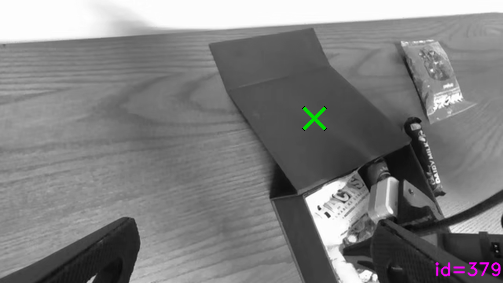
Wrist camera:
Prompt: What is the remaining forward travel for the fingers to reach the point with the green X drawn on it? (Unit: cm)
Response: 26.2 cm.

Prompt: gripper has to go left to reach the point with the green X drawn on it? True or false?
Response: False.

